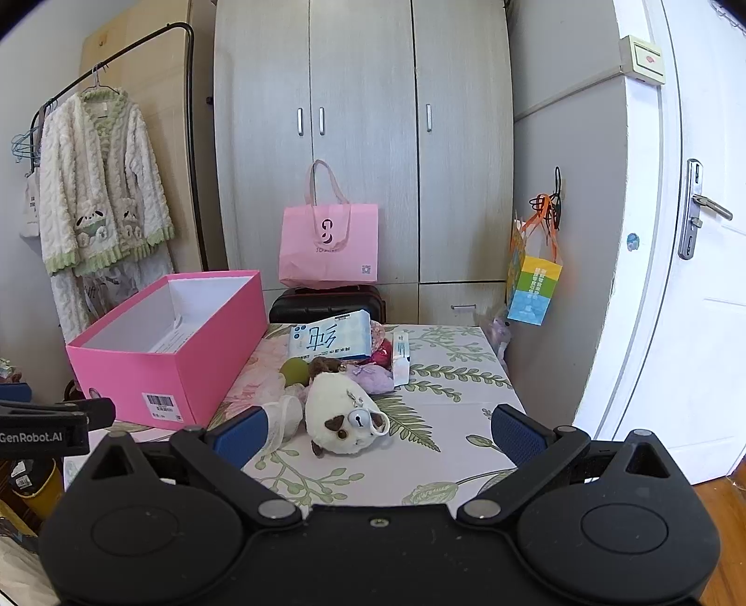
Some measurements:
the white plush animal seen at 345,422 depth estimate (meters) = 0.32
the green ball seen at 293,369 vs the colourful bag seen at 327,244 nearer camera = green ball
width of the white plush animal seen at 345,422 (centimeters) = 7
